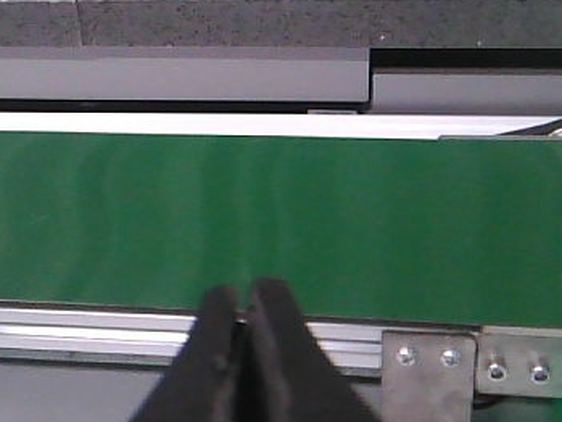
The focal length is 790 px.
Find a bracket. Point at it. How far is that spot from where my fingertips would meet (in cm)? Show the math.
Where the fingertips would meet: pixel (258, 345), depth ≈ 11.7 cm
Bracket: pixel (427, 364), depth ≈ 29.2 cm
Forward = object depth - fingertip depth = 29.2 - 11.7 = 17.5 cm
Right of the fingertips ≈ 6.6 cm
Down from the fingertips ≈ 5.5 cm
Straight-line distance = √(forward² + right² + down²) = √(17.5² + 6.6² + 5.5²) = 19.5 cm
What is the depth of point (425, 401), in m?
0.300
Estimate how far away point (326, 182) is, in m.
0.384
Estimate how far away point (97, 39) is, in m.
0.608
